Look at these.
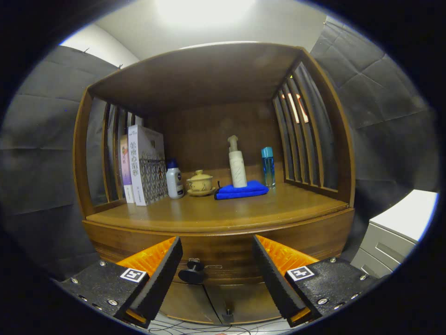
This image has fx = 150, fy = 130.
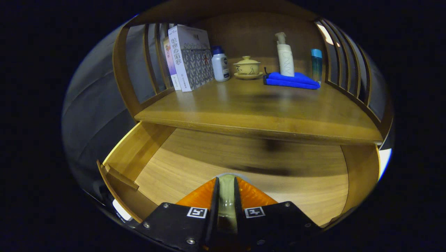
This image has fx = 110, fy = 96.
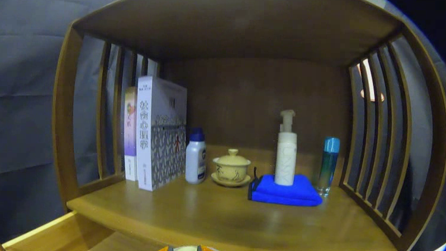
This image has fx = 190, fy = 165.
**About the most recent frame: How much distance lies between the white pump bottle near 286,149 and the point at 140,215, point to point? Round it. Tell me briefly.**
Roughly 33 cm.

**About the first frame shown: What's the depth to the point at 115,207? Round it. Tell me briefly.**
Its depth is about 34 cm.

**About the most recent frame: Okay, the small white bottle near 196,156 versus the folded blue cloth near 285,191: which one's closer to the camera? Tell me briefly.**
The folded blue cloth is closest.

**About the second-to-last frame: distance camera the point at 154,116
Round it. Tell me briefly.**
20 cm or so.

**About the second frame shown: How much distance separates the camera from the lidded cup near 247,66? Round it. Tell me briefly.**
I'd say 26 cm.

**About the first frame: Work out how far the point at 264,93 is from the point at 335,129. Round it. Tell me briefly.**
Around 35 cm.

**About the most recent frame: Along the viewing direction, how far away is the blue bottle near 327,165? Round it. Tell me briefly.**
Estimated at 38 cm.

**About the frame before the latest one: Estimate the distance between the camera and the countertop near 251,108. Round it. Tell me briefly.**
Approximately 16 cm.

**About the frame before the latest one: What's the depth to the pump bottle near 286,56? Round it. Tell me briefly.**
I'd estimate 23 cm.

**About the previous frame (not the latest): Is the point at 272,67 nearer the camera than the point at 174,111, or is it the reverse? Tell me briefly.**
The point at 174,111 sits closer.

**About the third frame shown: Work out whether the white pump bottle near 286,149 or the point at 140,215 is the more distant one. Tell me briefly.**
I think the white pump bottle near 286,149.

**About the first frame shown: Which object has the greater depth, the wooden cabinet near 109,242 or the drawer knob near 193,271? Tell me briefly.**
It's the wooden cabinet.

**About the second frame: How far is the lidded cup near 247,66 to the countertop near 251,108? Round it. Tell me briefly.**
Around 19 cm.

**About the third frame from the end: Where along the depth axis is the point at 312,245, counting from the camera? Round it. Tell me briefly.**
18 cm from the camera.

